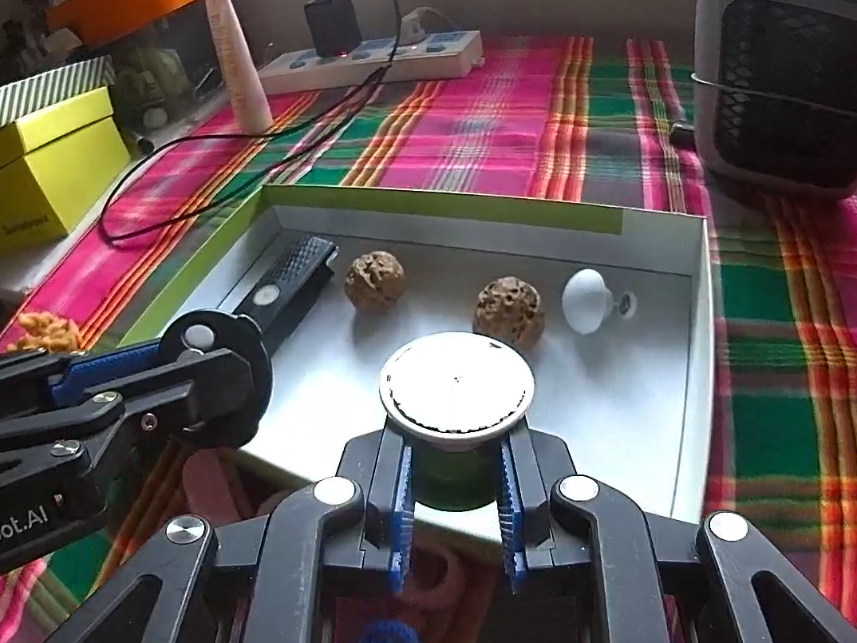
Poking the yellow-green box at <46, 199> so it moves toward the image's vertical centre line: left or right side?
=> left
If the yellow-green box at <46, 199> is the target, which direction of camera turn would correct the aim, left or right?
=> left
